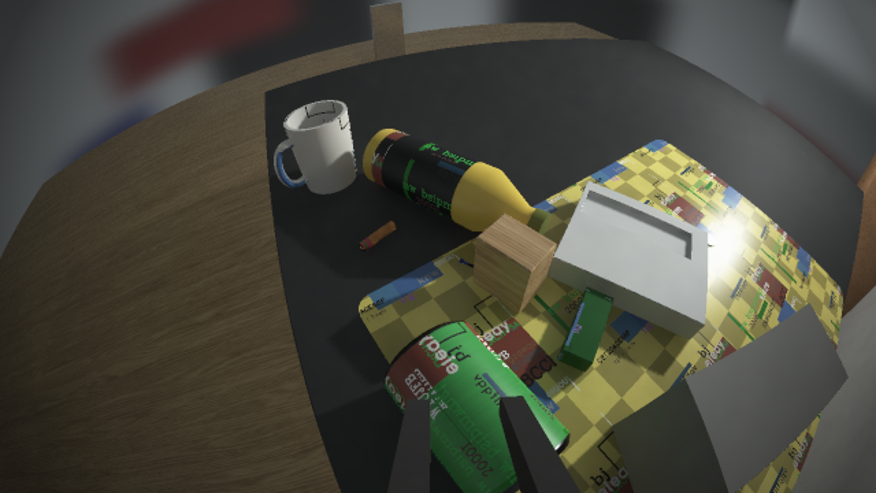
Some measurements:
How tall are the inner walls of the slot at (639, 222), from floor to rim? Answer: 0.7 centimeters
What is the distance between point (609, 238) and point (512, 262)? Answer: 12.6 centimeters
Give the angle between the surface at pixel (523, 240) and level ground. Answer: 0 degrees
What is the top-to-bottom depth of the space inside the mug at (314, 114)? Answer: 9.2 centimeters
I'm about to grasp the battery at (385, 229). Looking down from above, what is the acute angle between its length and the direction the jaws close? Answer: 46 degrees
